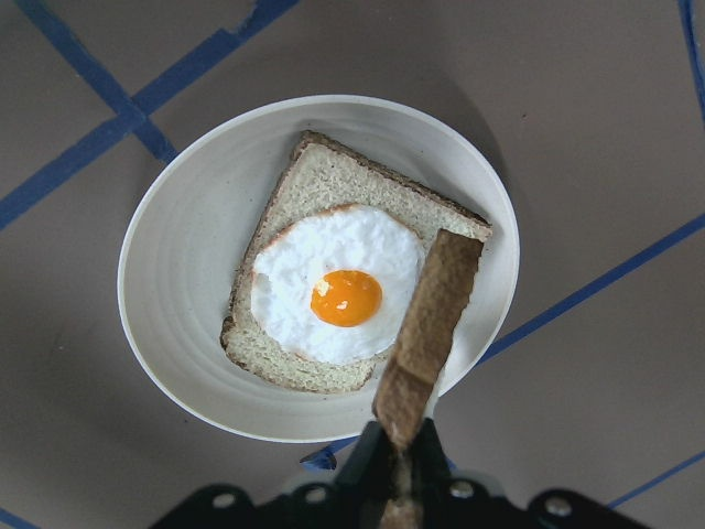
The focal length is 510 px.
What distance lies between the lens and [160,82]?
21.7 cm

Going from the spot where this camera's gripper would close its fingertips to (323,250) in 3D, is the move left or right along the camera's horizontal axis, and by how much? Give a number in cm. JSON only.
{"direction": "left", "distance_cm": 2.6}

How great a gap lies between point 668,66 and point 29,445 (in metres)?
0.407

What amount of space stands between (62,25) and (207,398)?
186mm

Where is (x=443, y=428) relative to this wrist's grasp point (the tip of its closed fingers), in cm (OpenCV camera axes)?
(5.0, 5.7, 19.9)

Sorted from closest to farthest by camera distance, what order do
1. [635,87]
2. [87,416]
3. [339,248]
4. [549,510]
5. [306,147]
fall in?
[549,510]
[306,147]
[339,248]
[635,87]
[87,416]

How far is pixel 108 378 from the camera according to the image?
0.285m

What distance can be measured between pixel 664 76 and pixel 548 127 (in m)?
0.065

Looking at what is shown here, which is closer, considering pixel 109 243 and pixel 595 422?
pixel 109 243

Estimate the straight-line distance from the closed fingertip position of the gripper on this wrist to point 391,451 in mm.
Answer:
19

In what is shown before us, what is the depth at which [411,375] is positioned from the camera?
14.7cm

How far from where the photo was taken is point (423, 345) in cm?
14.9

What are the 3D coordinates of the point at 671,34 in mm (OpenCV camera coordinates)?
(156, -113, 250)

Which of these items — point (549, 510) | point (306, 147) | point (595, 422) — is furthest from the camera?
point (595, 422)

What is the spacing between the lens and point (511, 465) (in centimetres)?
39.6

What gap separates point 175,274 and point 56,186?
2.55 inches

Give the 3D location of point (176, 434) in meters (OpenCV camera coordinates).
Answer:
(-0.109, 0.105, 0.315)

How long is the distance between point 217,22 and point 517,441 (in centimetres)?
33.9

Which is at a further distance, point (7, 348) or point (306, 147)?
point (7, 348)

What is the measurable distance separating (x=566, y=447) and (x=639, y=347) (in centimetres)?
10.0

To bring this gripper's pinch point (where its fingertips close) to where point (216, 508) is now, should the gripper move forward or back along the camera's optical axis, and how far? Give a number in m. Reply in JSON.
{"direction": "back", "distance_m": 0.054}

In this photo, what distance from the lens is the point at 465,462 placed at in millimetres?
383

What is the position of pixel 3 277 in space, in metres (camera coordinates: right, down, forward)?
(-0.169, 0.006, 0.245)

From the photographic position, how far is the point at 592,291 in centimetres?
32.3

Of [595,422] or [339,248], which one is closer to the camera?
[339,248]

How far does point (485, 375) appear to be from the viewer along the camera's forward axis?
1.122 ft

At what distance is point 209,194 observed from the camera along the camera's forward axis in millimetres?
235
